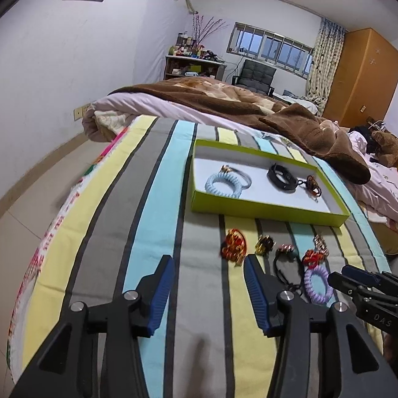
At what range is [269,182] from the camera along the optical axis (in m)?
0.322

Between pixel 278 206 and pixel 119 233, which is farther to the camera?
pixel 278 206

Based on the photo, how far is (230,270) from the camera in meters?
0.186

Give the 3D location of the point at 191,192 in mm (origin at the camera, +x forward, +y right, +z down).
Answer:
(247, -9, -8)

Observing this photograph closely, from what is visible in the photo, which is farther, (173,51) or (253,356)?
(173,51)

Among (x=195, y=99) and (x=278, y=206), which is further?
(x=195, y=99)

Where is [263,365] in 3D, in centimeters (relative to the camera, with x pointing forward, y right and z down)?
(11.0, 5.6, 14.8)

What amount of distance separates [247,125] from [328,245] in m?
0.604

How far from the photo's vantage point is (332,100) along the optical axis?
5.589 ft

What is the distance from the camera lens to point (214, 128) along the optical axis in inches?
17.89

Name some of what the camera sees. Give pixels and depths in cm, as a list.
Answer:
- green tray [259, 211]: 23.8 cm

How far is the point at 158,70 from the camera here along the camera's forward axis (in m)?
1.914

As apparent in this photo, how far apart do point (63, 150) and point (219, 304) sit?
1.452m

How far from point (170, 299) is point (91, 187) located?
0.599ft

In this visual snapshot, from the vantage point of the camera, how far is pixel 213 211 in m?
0.238

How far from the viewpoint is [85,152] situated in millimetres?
1189

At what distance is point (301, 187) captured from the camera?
33.6 centimetres

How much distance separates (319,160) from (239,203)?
1.433 feet
